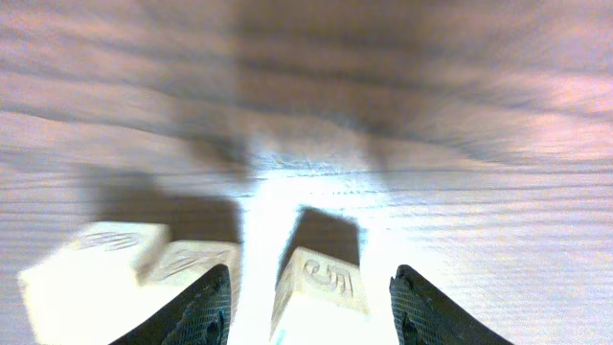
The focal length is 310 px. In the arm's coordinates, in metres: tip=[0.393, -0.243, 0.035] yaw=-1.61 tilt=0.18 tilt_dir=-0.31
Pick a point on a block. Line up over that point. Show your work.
Block: pixel (320, 310)
Spot straight below the gripper: (302, 231)
Offset right in the picture ≈ 0.004 m
Offset up in the picture ≈ -0.012 m
Picture right, in the arm's axes = (cos(yaw), sin(yaw)) = (cos(-1.61), sin(-1.61)) = (-0.039, -0.999)
Picture up, in the arm's axes = (-sin(yaw), cos(yaw)) = (0.999, -0.039)
Move = offset right × picture right + offset up × picture up = 0.004 × (-0.039, -0.999) + (-0.012) × (0.999, -0.039) = (-0.012, -0.004) m
New position = tip + move = (0.393, -0.243) + (-0.012, -0.004) = (0.381, -0.247) m
Length of the move = √((-0.012)² + (-0.004)²) = 0.013 m
Already lined up (within 0.02 m)? 0.013 < 0.02, so yes
